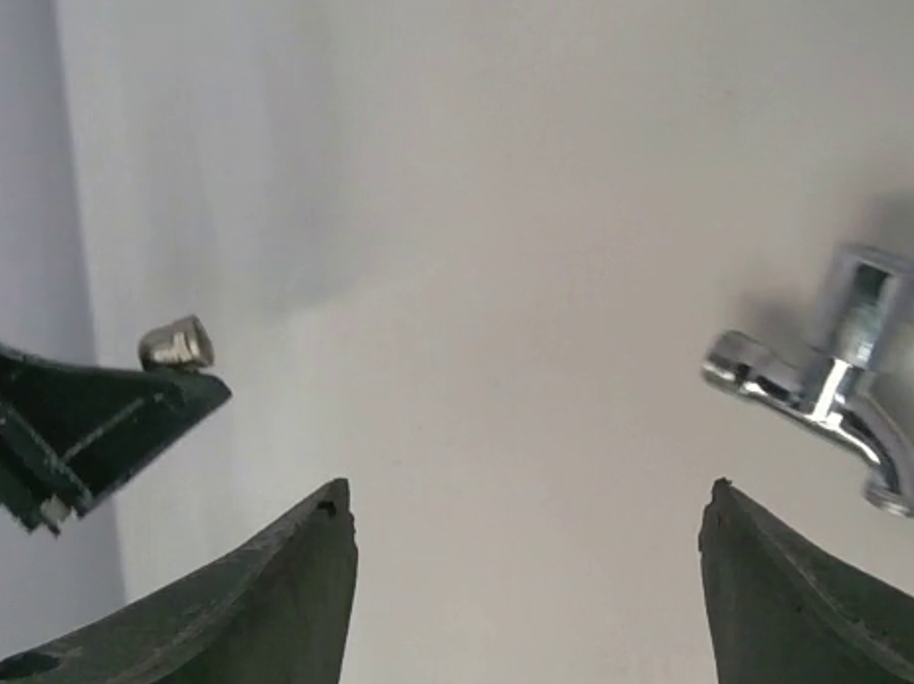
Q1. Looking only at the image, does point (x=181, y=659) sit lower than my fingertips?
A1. Yes.

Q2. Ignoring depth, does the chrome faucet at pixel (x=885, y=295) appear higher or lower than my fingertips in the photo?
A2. The chrome faucet at pixel (x=885, y=295) is higher in the photo.

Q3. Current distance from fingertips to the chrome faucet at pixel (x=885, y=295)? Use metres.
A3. 0.131 m, roughly.

